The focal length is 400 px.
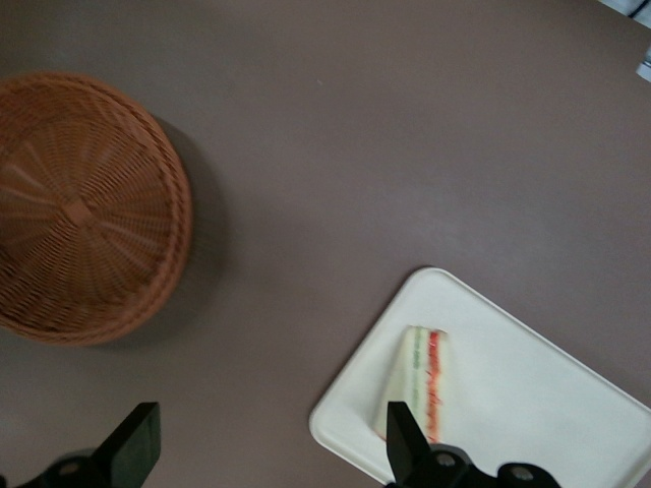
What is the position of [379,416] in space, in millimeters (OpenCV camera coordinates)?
(63, 205, 483)

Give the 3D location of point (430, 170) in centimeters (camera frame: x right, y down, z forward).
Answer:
(11.8, -9.1, 45.4)

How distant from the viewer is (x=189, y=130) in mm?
458

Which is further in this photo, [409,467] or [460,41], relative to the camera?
[460,41]

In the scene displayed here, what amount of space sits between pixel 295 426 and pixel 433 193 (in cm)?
33.2

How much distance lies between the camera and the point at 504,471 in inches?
4.13

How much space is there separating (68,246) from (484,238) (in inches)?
19.25

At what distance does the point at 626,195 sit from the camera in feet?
1.47

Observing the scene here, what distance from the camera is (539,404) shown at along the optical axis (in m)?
0.48

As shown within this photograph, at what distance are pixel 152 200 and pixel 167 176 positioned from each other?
46mm

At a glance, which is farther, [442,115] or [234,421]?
[234,421]

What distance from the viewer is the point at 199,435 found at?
1.637 ft

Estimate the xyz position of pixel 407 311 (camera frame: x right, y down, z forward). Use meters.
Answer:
(0.094, 0.074, 0.471)

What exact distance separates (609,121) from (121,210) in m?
0.56

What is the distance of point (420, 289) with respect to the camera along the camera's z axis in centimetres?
46.8

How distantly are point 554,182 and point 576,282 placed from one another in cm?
12.0

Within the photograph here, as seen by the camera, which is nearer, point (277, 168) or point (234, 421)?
point (277, 168)

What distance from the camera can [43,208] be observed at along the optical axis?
0.46 m

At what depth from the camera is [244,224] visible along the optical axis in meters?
0.47

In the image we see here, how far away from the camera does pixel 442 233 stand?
18.16 inches

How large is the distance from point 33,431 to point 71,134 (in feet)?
1.25
